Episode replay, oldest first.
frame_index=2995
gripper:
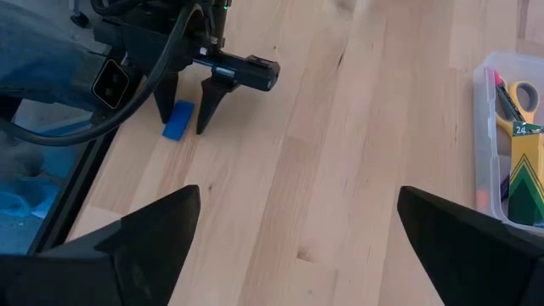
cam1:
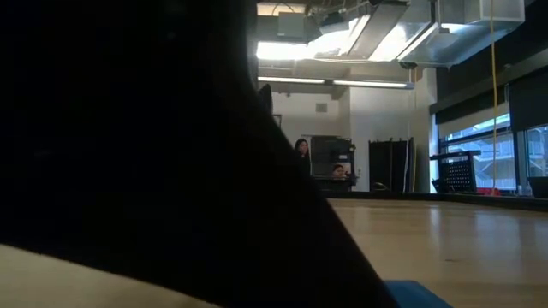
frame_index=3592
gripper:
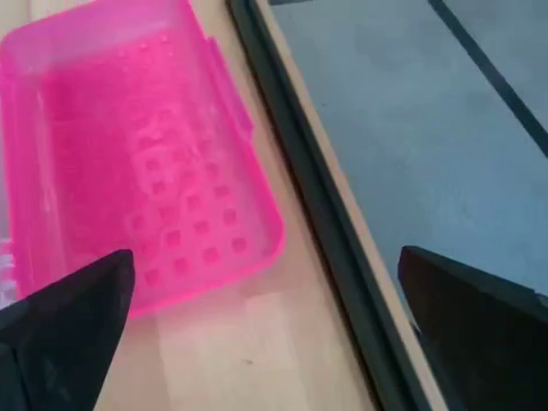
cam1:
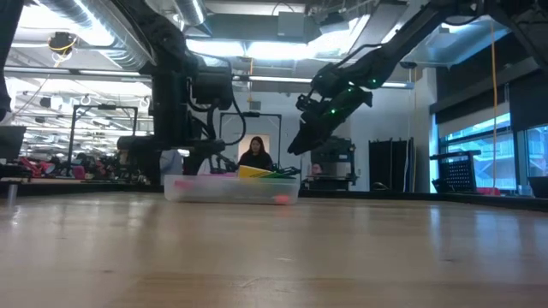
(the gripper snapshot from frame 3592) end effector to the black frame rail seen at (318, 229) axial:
3.9 inches
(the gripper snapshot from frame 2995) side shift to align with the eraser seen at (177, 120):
4.8 inches left
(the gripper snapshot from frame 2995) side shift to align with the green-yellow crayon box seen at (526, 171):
10.4 inches right
